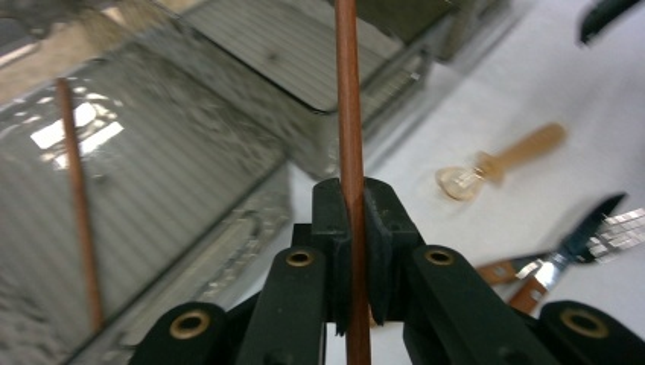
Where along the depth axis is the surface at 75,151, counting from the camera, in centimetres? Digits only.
25.6

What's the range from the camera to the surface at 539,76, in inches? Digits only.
12.4

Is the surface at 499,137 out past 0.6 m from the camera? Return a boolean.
false

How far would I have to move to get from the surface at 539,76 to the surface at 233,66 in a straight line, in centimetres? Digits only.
28.5

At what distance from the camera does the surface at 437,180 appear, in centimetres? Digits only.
25.2

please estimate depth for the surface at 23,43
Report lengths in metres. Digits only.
0.266

